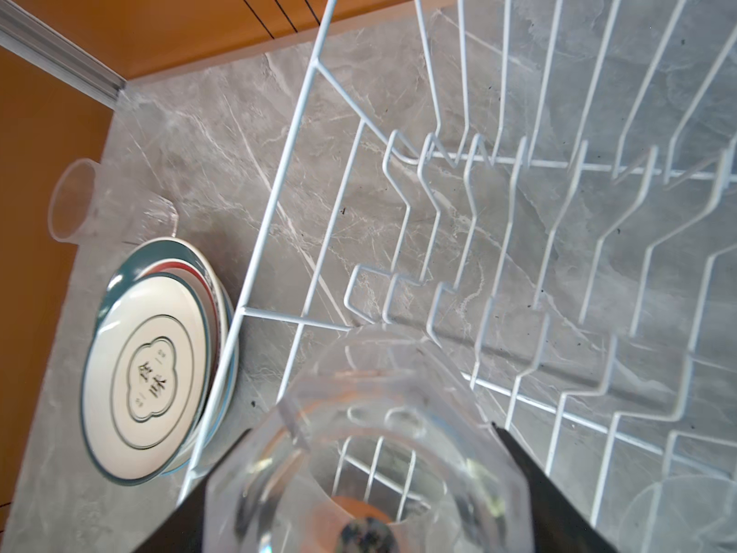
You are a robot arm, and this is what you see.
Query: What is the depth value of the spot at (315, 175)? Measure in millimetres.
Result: About 316 mm from the camera.
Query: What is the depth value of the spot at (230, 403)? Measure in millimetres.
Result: About 313 mm from the camera.
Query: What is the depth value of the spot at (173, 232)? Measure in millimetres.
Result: About 388 mm from the camera.
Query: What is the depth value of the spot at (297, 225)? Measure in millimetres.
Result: About 316 mm from the camera.
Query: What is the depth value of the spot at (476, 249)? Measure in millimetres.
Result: About 240 mm from the camera.
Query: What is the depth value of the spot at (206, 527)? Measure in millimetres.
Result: About 66 mm from the camera.
